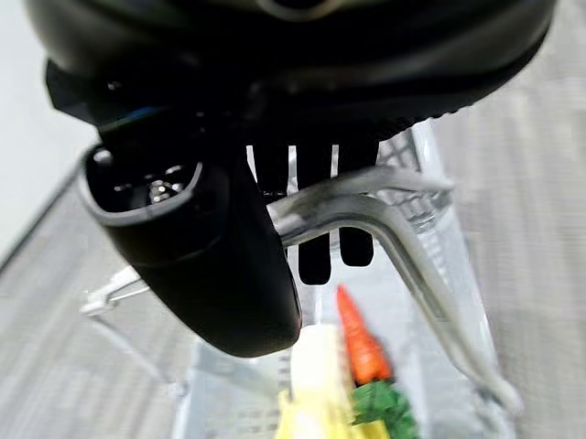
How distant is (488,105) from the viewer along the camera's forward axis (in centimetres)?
78.3

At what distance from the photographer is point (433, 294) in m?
0.12

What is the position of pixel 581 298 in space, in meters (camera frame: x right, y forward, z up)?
(0.508, 0.477, -0.124)

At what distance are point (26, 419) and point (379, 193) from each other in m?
1.41

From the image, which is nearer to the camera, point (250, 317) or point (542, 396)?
point (250, 317)

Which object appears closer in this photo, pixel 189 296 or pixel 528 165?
pixel 189 296

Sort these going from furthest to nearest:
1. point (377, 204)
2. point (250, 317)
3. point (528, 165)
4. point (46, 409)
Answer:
1. point (46, 409)
2. point (528, 165)
3. point (377, 204)
4. point (250, 317)

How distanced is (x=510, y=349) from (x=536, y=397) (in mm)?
75

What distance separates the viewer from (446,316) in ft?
0.41

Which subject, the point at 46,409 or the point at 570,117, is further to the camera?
the point at 46,409

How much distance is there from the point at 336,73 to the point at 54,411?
4.247 feet

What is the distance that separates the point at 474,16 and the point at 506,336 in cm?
61.9

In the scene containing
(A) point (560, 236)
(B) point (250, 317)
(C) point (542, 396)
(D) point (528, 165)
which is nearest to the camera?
(B) point (250, 317)

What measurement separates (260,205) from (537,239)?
704 millimetres

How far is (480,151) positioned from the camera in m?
0.72

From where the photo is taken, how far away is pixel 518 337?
48.6 centimetres

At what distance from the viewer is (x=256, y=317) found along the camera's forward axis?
0.239 ft

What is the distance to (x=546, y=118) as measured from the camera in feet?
2.25

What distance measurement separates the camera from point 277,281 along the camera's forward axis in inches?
2.83

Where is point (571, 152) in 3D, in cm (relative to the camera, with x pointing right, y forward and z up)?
(63.2, 61.7, 17.1)

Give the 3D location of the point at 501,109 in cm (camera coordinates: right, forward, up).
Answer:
(57.5, 75.8, 32.6)

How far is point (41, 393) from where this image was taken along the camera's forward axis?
0.95 m

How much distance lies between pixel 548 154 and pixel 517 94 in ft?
0.76
